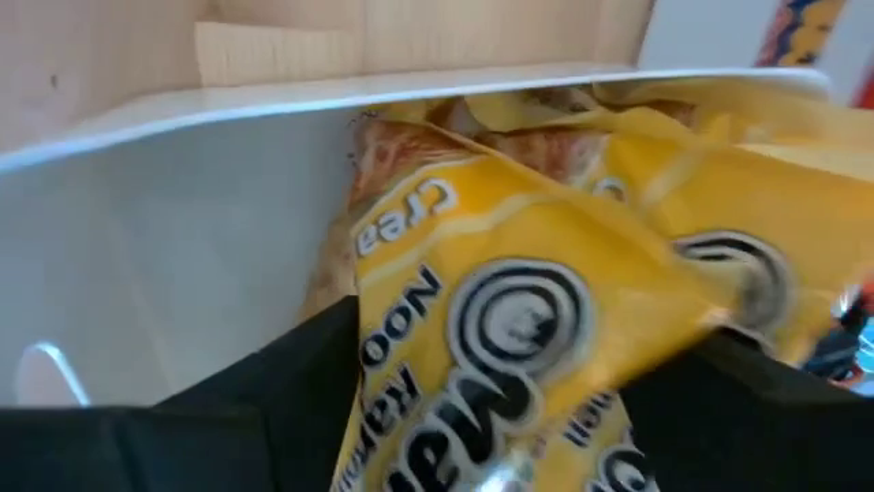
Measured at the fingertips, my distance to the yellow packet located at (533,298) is 4 cm.
